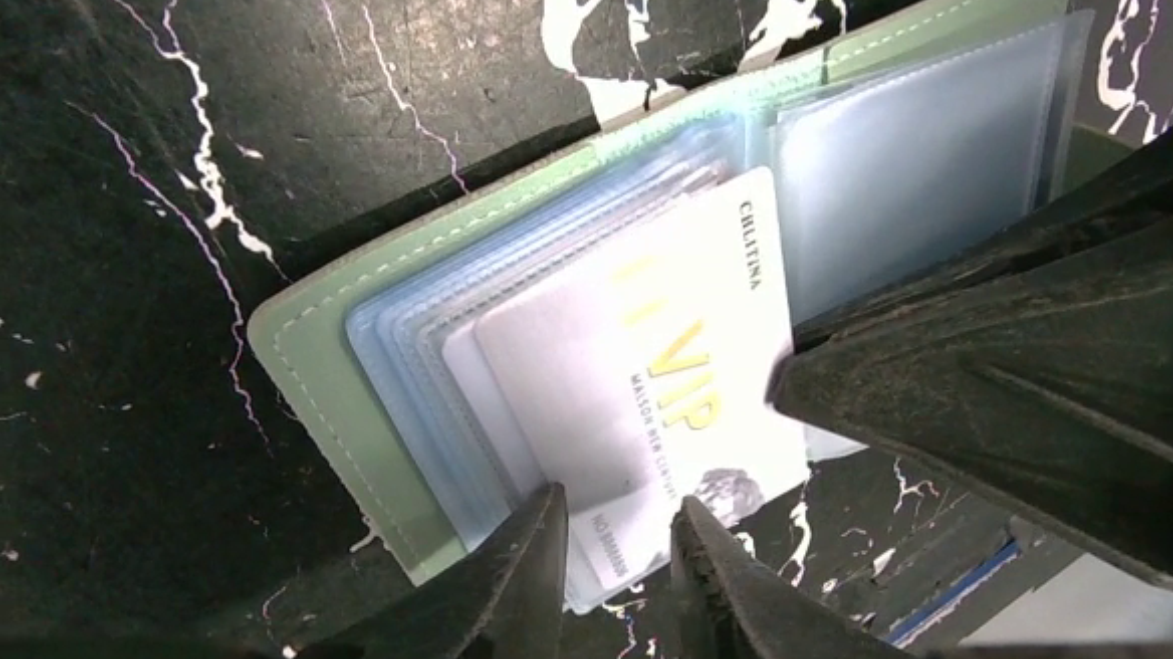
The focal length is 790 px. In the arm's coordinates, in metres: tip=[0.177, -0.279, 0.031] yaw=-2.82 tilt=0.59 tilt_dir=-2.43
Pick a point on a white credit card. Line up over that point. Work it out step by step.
White credit card: pixel (629, 360)
Where the gripper would land: (600, 491)
Gap right in the picture ~ 0.006 m
Gap up in the picture ~ 0.028 m
Picture right, in the arm's axes = (cos(yaw), sin(yaw)) = (cos(-2.82), sin(-2.82)) = (-0.949, -0.316)
Picture up, in the arm's axes = (-sin(yaw), cos(yaw)) = (0.316, -0.949)
Move = gap right * picture right + gap up * picture up = 0.006 * (-0.949, -0.316) + 0.028 * (0.316, -0.949) = (0.003, -0.028) m
Goal = tip + move = (0.177, -0.279) + (0.003, -0.028) = (0.180, -0.307) m
Distance to move = sqrt(0.003**2 + (-0.028)**2) = 0.028 m
Lined up to begin with (within 0.02 m)? 0.028 >= 0.02, so no
